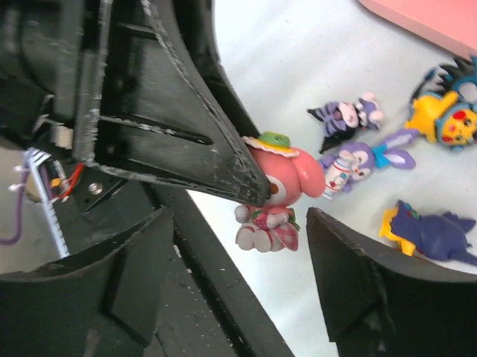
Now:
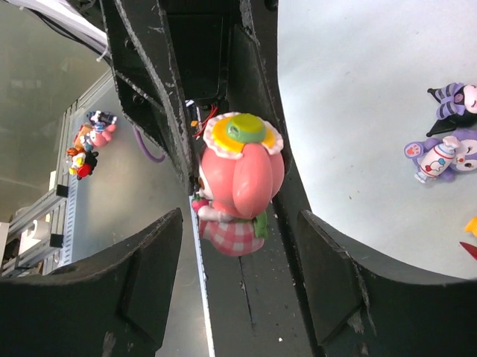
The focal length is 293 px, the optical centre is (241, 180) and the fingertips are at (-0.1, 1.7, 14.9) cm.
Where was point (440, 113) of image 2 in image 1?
[326, 131]
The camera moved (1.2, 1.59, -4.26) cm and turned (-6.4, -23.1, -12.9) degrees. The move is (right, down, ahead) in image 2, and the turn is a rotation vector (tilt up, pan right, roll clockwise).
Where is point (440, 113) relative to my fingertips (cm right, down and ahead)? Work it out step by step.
In image 1: (326, 131)
Lens distortion: small
Without the rotation = (326, 131) rotated by (6.4, 23.1, 12.9) degrees = (501, 121)
Disparity in x = 501 - 440 = 61 px
Pixels from centre = 501 - 241 = 260 px
Depth = (focal length * move right - pixels from centre * move ahead) / disparity = (293 * 1.2 - 260 * (-4.26)) / 61 = (351.6 - (-1107.6)) / 61 = 1459.2 / 61 = 23.9 cm
Right of the camera: about 16.4 cm
Down from the camera: about -5.6 cm
Offset = (right, down, depth) - fingertips = (16.4, -5.6, 23.9) - (-0.1, 1.7, 14.9) = (16.5, -7.3, 9.0) cm
Would closing now pinch that exact spot? no
